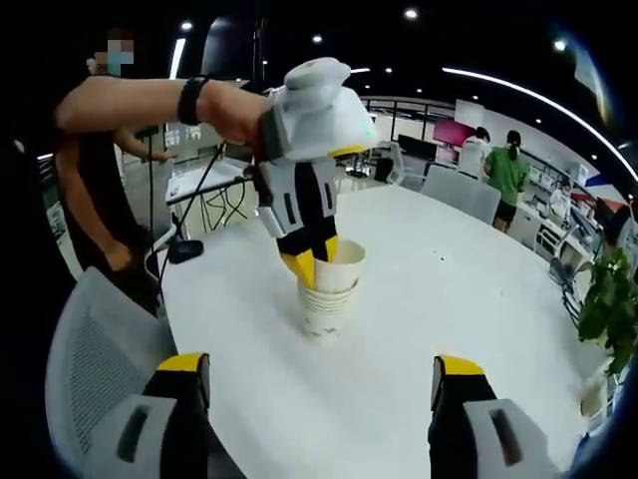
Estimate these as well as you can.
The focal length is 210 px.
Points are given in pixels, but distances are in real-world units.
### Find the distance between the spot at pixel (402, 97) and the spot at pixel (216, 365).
588.0 cm

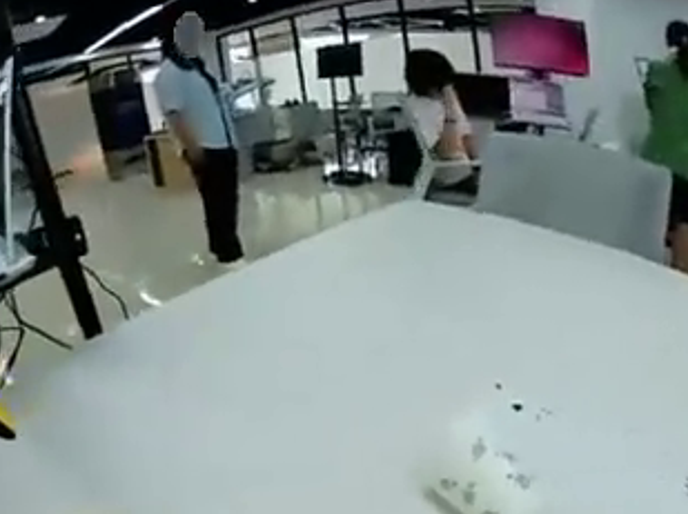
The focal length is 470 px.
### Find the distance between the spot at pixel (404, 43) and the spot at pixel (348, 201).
246.5 cm

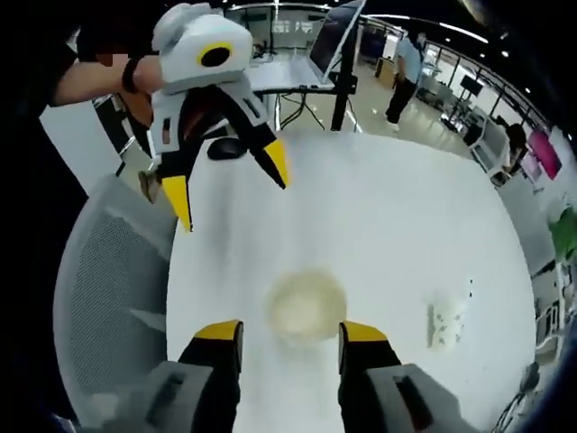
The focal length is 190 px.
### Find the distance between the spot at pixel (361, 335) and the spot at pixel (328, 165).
37.8 cm

